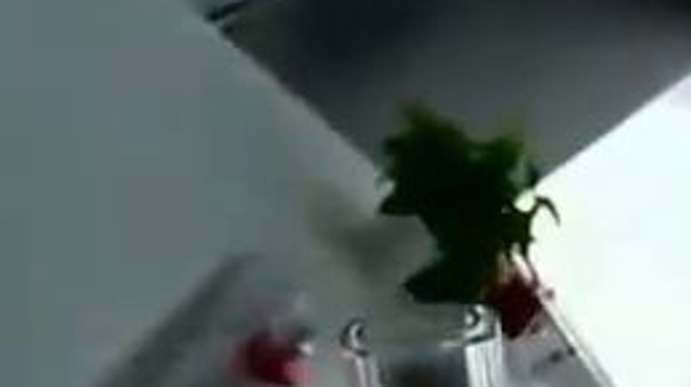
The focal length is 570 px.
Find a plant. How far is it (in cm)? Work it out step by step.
Position in the image: (465, 185)
Endpoints: (389, 192), (531, 237)
Size in pixels = sqrt((531 - 389)^2 + (237 - 192)^2) = 149 px
Real size ≈ 28.6 cm
Distance = focal length * real size / size in pixels = 570 * 28.6 / 149 = 109.4 cm
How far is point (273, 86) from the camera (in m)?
1.266
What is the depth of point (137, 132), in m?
0.577
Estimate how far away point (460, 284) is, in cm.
110.6
